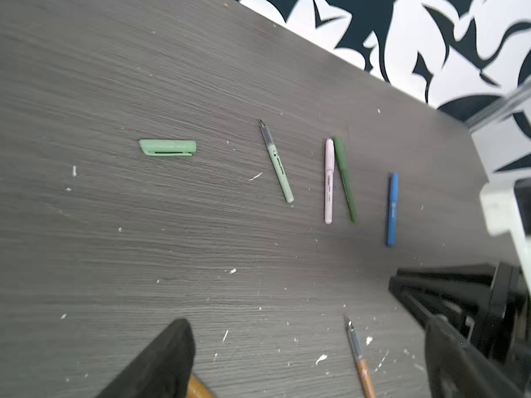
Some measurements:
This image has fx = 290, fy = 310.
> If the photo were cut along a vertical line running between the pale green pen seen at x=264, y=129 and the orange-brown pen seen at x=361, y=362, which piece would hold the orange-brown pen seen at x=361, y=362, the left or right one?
right
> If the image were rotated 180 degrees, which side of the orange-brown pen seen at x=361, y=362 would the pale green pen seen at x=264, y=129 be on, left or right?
right
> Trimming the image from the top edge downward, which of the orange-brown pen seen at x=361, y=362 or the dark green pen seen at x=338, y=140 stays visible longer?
the orange-brown pen
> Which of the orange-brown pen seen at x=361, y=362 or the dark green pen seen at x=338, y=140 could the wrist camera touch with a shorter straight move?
the orange-brown pen
